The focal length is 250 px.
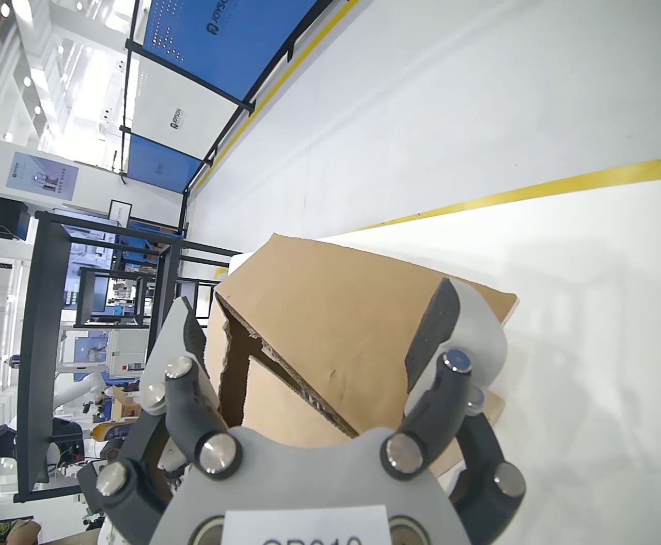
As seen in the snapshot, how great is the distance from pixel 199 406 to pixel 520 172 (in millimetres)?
981

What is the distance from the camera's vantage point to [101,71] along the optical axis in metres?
3.011

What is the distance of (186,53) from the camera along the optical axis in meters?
1.964

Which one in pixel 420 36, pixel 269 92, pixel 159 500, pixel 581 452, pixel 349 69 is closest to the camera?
pixel 159 500

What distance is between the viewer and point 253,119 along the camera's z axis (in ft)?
8.157

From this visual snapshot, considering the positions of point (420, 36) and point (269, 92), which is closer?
point (420, 36)

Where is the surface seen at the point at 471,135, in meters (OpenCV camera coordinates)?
(0.536, -0.502, 0.848)

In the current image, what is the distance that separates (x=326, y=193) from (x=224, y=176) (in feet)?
6.439

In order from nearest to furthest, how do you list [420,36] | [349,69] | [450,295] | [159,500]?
[159,500]
[450,295]
[420,36]
[349,69]

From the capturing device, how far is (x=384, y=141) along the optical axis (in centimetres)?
116.6

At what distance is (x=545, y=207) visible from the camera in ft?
0.611

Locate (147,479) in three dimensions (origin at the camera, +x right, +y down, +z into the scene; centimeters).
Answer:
(-4.7, 5.5, 6.5)

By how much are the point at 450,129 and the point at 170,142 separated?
11.315 ft

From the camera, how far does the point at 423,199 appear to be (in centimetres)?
97.4

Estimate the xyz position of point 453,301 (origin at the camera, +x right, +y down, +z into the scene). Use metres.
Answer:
(0.047, 0.009, 0.088)

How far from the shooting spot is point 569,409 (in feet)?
0.541

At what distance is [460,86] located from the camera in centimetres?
89.4

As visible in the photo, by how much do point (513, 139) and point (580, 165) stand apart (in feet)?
0.691

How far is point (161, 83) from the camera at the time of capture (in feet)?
7.458

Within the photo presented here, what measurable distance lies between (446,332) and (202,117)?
11.382ft

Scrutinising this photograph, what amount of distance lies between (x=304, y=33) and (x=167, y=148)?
2.270 m

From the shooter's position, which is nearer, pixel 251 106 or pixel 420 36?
pixel 420 36

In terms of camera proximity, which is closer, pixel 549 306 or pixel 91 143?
pixel 549 306
